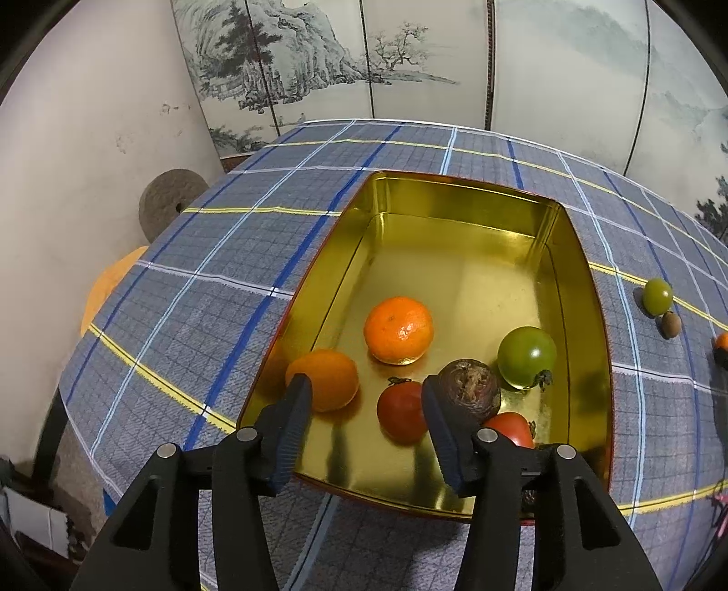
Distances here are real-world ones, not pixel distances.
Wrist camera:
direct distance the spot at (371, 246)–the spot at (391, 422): 15.3cm
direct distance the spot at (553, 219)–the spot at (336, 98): 110.3cm
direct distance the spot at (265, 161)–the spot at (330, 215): 23.7cm
